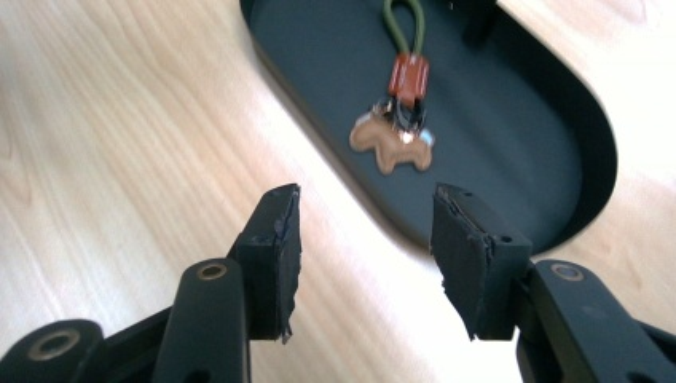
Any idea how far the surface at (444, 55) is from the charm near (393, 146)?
Approximately 8.7 cm.
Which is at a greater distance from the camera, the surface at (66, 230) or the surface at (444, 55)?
Looks like the surface at (444, 55).
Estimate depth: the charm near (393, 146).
Maybe 23.8 cm.
